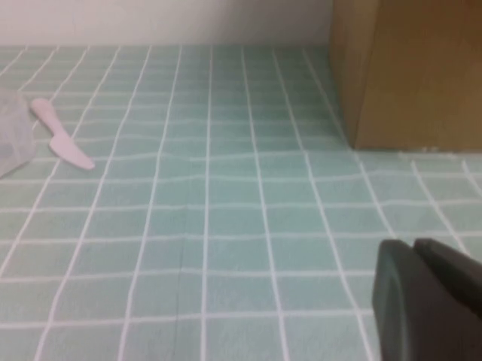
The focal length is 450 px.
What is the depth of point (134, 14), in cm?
70.2
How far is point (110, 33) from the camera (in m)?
0.72
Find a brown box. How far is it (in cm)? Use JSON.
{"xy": [407, 67], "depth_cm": 39.8}
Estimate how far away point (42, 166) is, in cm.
43.2
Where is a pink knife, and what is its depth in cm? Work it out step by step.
Position in the image: (59, 143)
Opposite edges: (49, 144), (66, 131)
Apparent span = sqrt((66 - 49)^2 + (144 - 131)^2) = 21 px
Actual span: about 2.3 cm
Depth = focal length * actual span / apparent span = 450 * 2.3 / 21 = 49.3 cm
